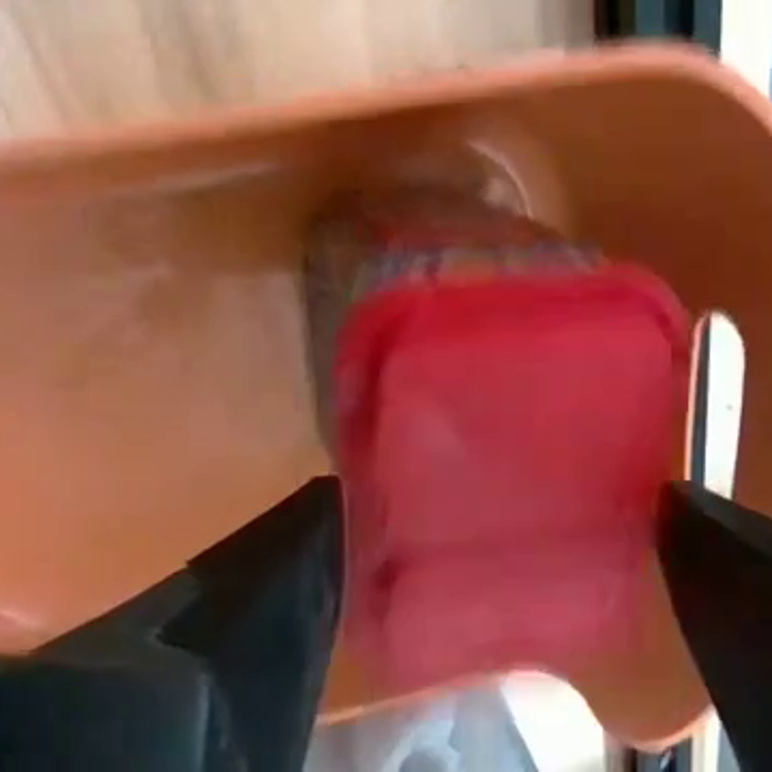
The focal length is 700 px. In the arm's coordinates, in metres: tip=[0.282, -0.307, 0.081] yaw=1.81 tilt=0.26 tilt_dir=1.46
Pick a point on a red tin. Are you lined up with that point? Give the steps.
Red tin: at (498, 462)
Spot straight below the gripper: (508, 507)
Gap right in the image ~ -0.004 m
Gap up in the image ~ 0.012 m
Image right, in the arm's axes = (cos(yaw), sin(yaw)) = (cos(1.81), sin(1.81)) = (-0.237, 0.972)
Image up, in the arm's axes = (-sin(yaw), cos(yaw)) = (-0.972, -0.237)
Move = gap right * image right + gap up * image up = -0.004 * (-0.237, 0.972) + 0.012 * (-0.972, -0.237) = (-0.011, -0.007) m
New position = tip + move = (0.282, -0.307) + (-0.011, -0.007) = (0.271, -0.314) m
Length of the move = sqrt((-0.011)**2 + (-0.007)**2) = 0.013 m
Lined up (within 0.02 m)? 0.013 < 0.02, so yes
